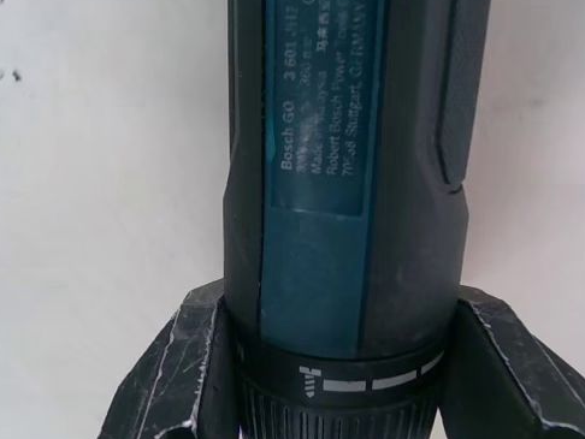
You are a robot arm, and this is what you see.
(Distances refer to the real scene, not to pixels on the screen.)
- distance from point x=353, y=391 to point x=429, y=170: 1.4 inches.
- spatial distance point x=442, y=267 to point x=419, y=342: 0.5 inches.
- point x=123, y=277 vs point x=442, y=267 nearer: Point x=442, y=267.
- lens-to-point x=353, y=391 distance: 2.7 inches.
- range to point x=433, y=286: 2.7 inches.
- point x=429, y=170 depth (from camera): 2.4 inches.
